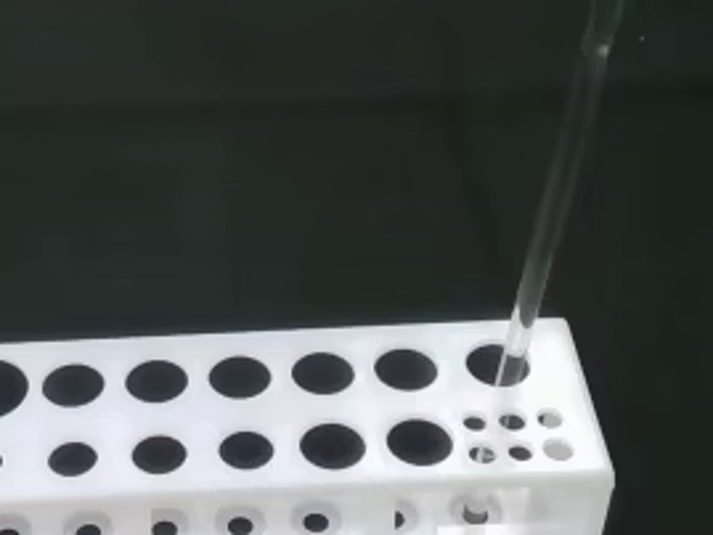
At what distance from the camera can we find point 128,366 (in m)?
0.557

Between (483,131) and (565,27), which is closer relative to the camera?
(483,131)

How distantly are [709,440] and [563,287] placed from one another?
0.317ft

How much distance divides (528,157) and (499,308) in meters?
0.105

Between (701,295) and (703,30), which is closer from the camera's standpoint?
(701,295)

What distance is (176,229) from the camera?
0.734 metres

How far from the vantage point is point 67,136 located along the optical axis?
778 millimetres

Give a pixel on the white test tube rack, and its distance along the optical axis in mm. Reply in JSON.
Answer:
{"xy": [253, 525], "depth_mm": 538}

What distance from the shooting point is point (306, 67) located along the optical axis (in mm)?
829

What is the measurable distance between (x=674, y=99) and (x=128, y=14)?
28.5 centimetres

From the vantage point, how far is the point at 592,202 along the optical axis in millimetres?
763

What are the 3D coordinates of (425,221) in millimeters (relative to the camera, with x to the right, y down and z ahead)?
(31, -21, 748)

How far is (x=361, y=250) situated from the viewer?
731 millimetres

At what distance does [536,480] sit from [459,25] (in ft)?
1.260

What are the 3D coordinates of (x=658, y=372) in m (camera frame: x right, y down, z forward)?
(0.123, 0.043, 0.688)

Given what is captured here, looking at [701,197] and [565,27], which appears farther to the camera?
[565,27]

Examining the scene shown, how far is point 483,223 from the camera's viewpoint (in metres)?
0.749

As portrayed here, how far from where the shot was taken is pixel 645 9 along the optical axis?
880mm
